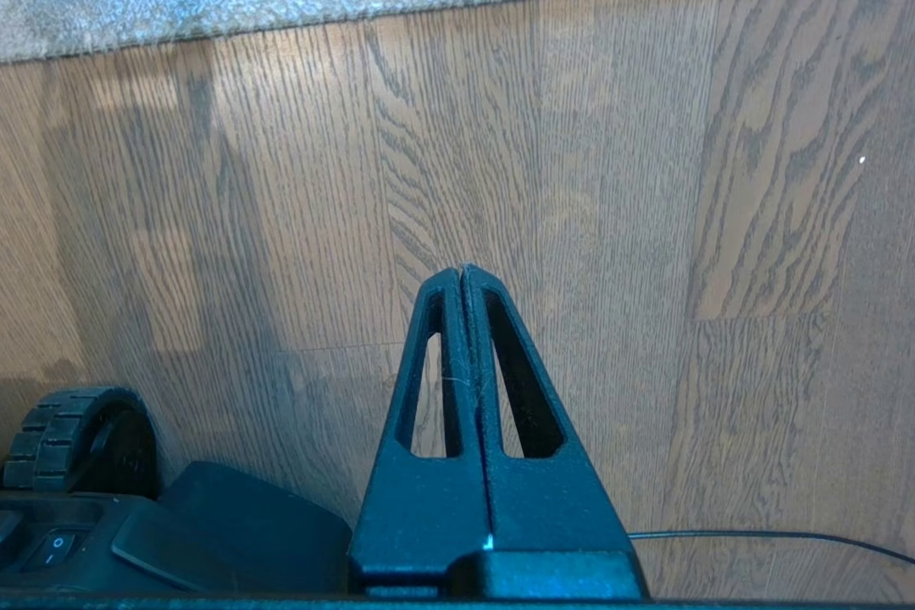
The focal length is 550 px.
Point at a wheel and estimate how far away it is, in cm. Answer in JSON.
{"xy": [81, 450], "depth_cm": 45.2}
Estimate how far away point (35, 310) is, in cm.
51.4
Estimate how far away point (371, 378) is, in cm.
52.7
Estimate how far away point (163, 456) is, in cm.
57.8
